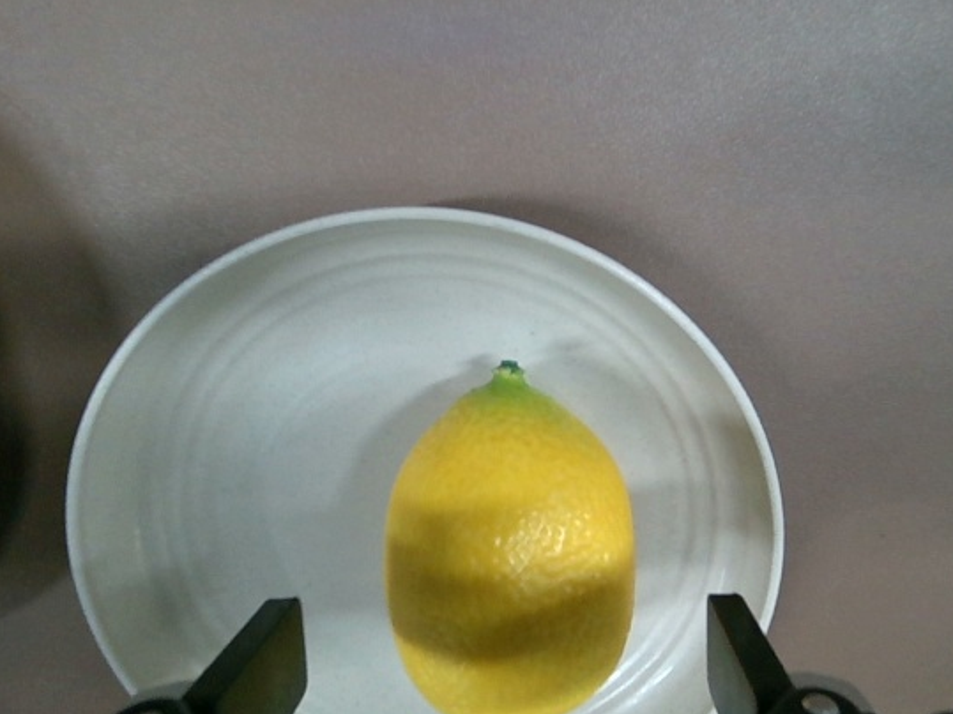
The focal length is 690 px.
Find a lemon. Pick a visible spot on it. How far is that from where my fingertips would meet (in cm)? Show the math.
Where the fingertips would meet: at (507, 605), depth ~ 16.4 cm
Lemon: at (510, 548), depth ~ 15.0 cm
Ahead = object depth - fingertip depth = 15.0 - 16.4 = -1.4 cm
Right of the fingertips ~ 0.2 cm
Down from the fingertips ~ -1.8 cm
Total distance = sqrt(ahead**2 + right**2 + down**2) = sqrt((-1.4)**2 + 0.2**2 + (-1.8)**2) = 2.3 cm
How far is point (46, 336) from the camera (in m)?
0.198
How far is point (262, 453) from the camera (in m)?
0.202
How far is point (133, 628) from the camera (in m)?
0.199
